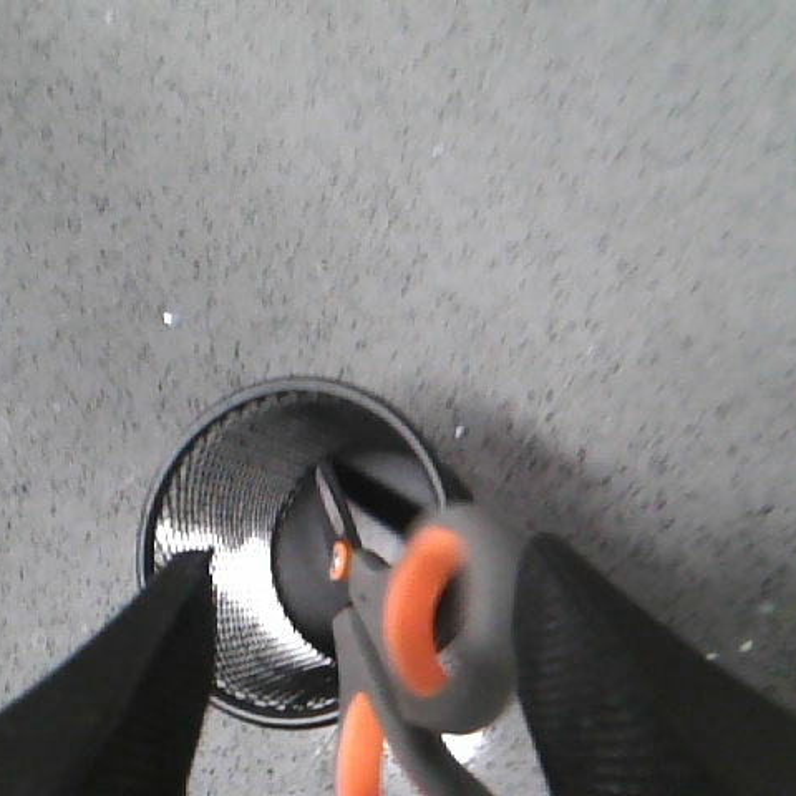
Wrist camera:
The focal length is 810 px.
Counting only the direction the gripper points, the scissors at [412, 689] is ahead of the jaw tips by 1.8 cm.
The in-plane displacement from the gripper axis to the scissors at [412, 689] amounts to 0.7 cm to the right and 3.2 cm down.
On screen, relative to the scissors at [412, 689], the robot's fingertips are higher.
